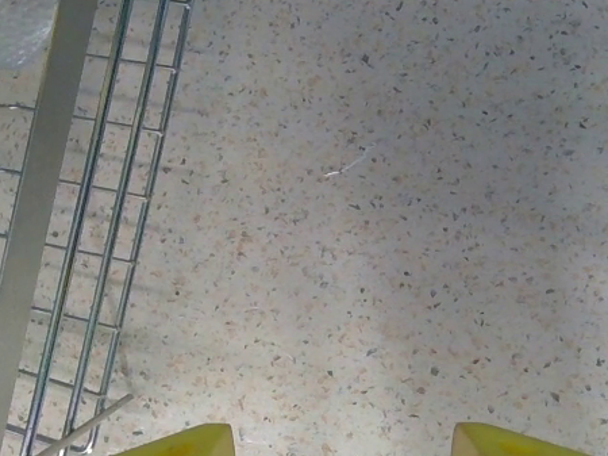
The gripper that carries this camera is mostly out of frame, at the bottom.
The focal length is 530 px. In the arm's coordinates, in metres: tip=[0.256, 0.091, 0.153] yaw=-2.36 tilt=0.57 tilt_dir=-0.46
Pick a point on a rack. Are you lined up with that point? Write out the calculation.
Rack: pixel (49, 207)
Where the gripper would land: (406, 357)
Offset right in the picture ≈ -0.096 m
Offset up in the picture ≈ 0.053 m
Picture right, in the arm's axes = (cos(yaw), sin(yaw)) = (cos(-2.36), sin(-2.36)) = (-0.710, -0.704)
Picture up, in the arm's axes = (-sin(yaw), cos(yaw)) = (0.704, -0.710)
Move = offset right * picture right + offset up * picture up = -0.096 * (-0.710, -0.704) + 0.053 * (0.704, -0.710) = (0.105, 0.030) m
New position = tip + move = (0.256, 0.091) + (0.105, 0.030) = (0.361, 0.121) m
Distance to move = sqrt(0.105^2 + 0.030^2) = 0.109 m
Lined up (within 0.02 m)? 0.109 >= 0.02, so no
